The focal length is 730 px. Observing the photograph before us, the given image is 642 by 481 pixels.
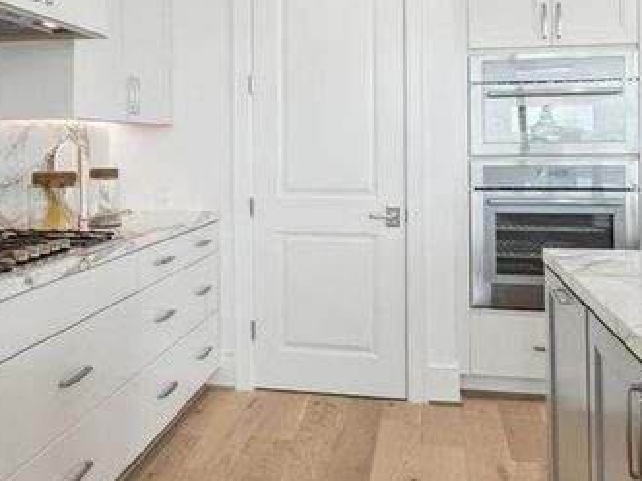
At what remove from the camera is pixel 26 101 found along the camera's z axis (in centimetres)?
268

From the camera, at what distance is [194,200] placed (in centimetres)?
378

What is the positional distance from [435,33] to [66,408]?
2377 millimetres

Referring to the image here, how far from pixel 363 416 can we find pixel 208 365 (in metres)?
0.75

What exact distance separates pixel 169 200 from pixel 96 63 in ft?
3.50

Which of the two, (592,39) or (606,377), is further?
(592,39)

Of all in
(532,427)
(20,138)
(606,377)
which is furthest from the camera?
(532,427)

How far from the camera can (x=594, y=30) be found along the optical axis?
353cm

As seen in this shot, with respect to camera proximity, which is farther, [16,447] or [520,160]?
[520,160]

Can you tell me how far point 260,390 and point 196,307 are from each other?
69 centimetres

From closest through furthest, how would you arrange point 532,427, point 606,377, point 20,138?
point 606,377, point 20,138, point 532,427

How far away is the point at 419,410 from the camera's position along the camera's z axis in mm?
3641

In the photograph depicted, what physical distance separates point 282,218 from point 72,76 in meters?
1.39

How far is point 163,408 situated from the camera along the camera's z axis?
9.84 ft

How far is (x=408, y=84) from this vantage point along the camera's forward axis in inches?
139

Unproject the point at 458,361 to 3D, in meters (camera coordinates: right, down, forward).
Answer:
(0.65, 0.56, 3.80)

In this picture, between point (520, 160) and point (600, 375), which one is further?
point (520, 160)

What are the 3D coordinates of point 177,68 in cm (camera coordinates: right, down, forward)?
(-77, -92, 371)

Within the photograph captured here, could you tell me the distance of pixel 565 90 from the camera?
141 inches

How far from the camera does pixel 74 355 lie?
2191 millimetres

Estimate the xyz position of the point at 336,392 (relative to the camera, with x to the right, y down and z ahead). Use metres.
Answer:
(0.05, 0.72, 3.81)

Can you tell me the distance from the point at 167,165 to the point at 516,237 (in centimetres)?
180

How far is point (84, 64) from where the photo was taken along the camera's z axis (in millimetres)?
2756
